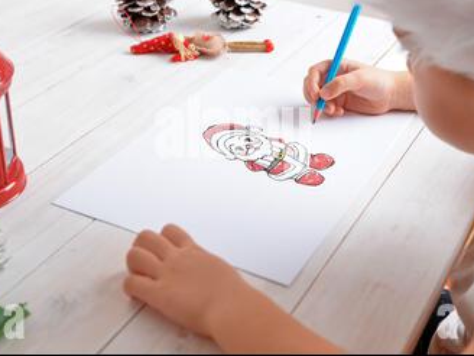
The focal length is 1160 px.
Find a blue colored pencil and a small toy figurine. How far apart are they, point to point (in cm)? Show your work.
Blue colored pencil: pixel (338, 57), depth: about 127.8 cm
Small toy figurine: pixel (198, 47), depth: about 140.1 cm
Gap in the image plane: about 16.0 cm
Depth gap = 140.1 - 127.8 = 12.3 cm
Distance = sqrt(gap in the image plane^2 + depth gap^2) = sqrt(16.0^2 + 12.3^2) = 20.2 cm
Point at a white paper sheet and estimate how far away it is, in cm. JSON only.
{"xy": [234, 188], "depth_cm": 114.8}
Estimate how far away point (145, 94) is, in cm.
130.8
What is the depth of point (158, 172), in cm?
116.8
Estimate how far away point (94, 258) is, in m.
1.06
